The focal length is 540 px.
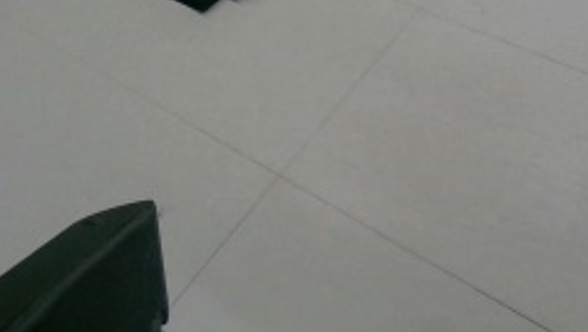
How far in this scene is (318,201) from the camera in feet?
0.590

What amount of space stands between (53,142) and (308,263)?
0.375 ft

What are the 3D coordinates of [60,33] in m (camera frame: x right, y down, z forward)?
(-0.100, -0.057, 0.253)

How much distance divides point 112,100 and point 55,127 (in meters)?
0.023

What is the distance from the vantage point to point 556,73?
18.6 cm

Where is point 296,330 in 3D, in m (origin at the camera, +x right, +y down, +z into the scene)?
(0.001, 0.049, 0.159)

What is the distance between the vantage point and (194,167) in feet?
0.651

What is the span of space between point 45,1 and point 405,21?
167 millimetres

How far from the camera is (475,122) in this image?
183mm

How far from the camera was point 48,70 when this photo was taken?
24.2 centimetres

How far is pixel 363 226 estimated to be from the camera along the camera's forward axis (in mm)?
171

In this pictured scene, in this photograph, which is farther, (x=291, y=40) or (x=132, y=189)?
(x=291, y=40)

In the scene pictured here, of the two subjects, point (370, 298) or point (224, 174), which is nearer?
point (370, 298)

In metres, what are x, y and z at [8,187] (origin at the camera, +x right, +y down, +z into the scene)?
(-0.103, 0.008, 0.213)

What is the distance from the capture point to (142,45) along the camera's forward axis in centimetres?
23.8

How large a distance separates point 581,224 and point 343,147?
0.082 metres

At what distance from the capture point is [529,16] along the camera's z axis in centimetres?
20.3

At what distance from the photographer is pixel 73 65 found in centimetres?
24.0

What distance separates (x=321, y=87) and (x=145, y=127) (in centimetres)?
6.8

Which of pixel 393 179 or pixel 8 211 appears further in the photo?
pixel 8 211

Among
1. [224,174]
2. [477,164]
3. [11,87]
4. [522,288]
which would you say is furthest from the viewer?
[11,87]

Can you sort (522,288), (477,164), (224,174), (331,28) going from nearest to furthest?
(522,288) < (477,164) < (224,174) < (331,28)

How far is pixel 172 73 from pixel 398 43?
9.1cm
